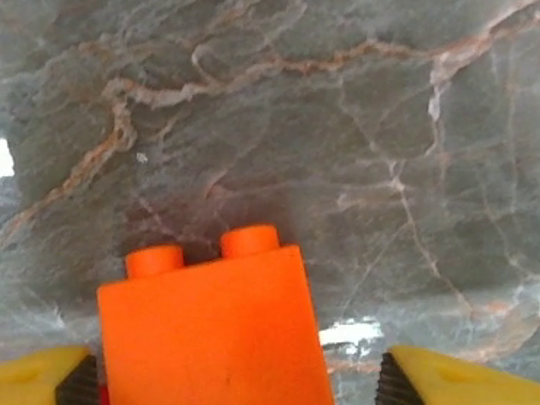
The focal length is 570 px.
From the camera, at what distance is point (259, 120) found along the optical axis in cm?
8.6

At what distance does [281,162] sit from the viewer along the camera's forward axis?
90mm

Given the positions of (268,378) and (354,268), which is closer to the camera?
(268,378)

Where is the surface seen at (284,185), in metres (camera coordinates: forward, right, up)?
(0.093, 0.002, 0.003)

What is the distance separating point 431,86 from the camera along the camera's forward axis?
8.5 centimetres

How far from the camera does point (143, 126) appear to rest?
8.5cm

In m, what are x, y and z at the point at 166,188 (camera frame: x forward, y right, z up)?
(0.091, -0.017, 0.002)

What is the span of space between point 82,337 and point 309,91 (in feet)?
0.207

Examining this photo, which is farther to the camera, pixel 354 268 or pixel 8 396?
pixel 354 268

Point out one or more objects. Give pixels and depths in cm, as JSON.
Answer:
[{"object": "orange brick", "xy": [208, 372], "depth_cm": 8.2}]

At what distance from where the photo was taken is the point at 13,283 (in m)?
0.099

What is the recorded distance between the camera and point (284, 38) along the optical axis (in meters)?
0.079

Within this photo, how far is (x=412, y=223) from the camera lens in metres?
0.099

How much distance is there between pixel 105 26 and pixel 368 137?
0.043 meters

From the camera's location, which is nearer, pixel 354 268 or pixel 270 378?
pixel 270 378

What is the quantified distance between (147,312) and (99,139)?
2.7cm

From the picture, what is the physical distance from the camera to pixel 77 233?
0.310ft
